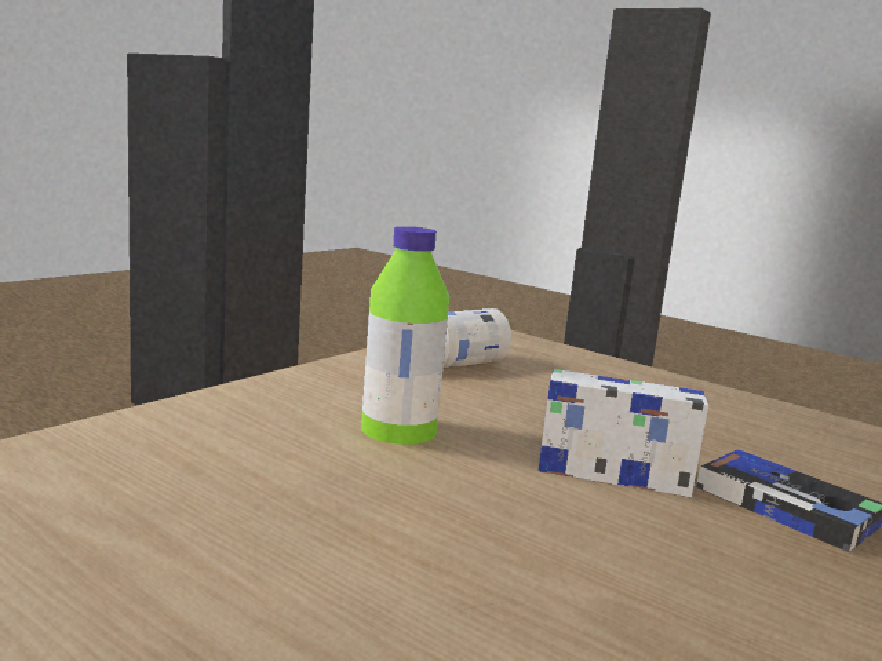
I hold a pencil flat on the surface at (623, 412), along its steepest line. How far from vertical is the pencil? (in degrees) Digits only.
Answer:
0
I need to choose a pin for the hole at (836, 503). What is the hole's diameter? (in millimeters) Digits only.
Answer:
20
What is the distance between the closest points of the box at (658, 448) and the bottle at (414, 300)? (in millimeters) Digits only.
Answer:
80
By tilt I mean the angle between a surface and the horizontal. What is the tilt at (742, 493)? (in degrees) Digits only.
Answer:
90
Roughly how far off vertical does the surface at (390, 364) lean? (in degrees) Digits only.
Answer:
0
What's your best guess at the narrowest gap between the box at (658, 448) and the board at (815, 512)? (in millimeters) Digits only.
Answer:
5
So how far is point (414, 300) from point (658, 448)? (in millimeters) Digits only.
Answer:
191
